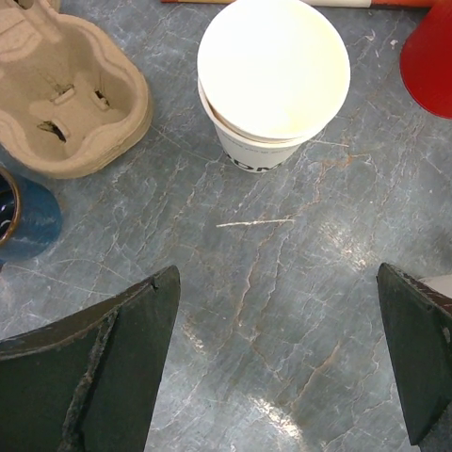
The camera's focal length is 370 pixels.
- Could you tell me how far to the left or right the top cup is from the fingers? In centimetres, please.
- 0.3 centimeters to the left
- Does the TCP fall short of the blue mug after 13 centimeters along its heading?
[a] No [b] Yes
- a
- Along the approach direction, how far must the gripper still advance to reach the top cup?
[a] 22.8 centimeters [b] 13.7 centimeters [c] 38.0 centimeters [d] 63.2 centimeters
- b
- In this wrist-cam shot, is the blue mug on the left or the right side of the fingers?
[a] right [b] left
- b
